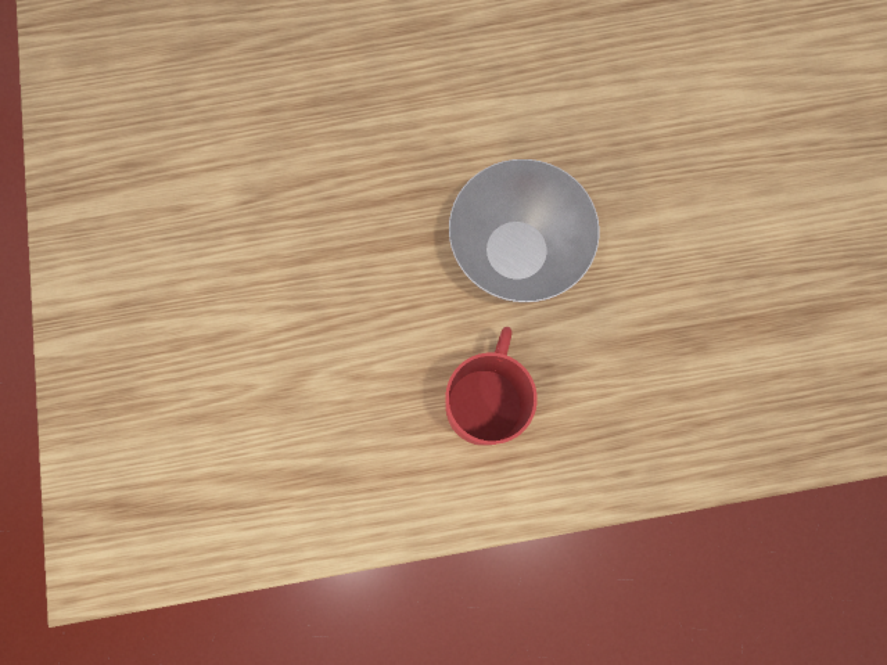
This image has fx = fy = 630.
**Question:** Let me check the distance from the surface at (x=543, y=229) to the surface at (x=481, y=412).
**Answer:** around 22 centimeters

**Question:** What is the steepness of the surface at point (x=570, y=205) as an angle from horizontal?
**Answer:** around 61°

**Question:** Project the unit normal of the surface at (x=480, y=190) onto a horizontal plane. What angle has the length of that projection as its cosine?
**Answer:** around 26°

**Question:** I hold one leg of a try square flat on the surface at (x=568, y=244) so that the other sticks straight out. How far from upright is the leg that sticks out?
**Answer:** around 53°

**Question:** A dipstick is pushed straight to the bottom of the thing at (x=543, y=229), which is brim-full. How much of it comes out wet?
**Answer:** around 7 centimeters

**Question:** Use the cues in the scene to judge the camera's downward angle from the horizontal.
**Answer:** around 79°

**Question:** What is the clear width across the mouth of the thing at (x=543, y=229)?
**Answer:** around 15 centimeters

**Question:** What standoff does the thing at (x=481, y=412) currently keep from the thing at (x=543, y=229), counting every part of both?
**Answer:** around 3 centimeters

